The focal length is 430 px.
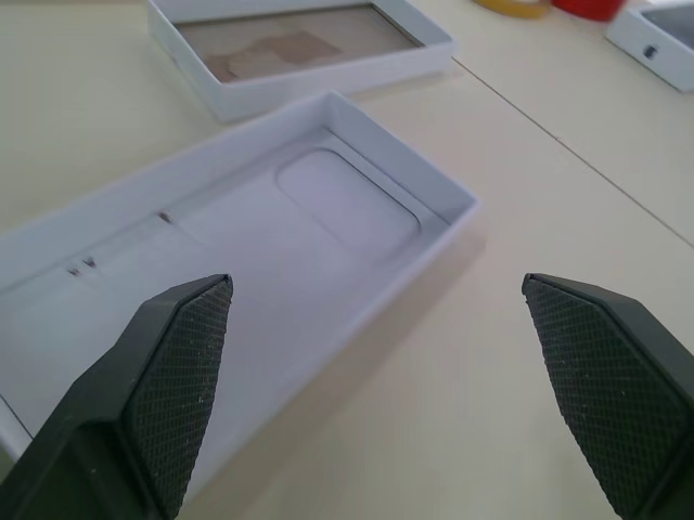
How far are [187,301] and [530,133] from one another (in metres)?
0.282

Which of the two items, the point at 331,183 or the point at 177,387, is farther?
the point at 331,183

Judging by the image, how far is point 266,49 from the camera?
27.9 cm

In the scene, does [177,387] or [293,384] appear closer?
[177,387]

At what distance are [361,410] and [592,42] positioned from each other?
0.451m

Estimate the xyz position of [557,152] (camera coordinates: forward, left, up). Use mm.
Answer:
(284, -145, 72)

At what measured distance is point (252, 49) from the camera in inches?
10.80

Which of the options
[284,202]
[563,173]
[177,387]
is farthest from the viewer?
[563,173]

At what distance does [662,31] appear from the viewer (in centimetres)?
39.1

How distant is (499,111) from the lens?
30.1 cm

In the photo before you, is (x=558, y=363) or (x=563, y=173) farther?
(x=563, y=173)

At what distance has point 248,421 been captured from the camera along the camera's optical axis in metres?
0.110

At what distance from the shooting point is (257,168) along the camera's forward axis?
0.700 feet

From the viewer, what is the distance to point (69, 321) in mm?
146

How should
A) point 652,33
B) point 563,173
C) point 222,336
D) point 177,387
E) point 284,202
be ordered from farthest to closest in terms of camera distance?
point 652,33 > point 563,173 > point 284,202 > point 222,336 > point 177,387

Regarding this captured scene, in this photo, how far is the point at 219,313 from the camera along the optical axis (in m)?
0.092

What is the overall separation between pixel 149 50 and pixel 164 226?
13.5cm

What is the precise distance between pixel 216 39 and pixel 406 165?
0.155 metres

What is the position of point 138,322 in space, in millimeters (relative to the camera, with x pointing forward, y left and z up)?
(70, 34, -10)

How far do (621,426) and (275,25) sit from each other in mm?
315

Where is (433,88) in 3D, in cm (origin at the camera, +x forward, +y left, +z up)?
(30.0, -6.5, 12.1)

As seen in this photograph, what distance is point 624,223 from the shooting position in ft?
0.828

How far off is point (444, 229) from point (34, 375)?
17.5 centimetres
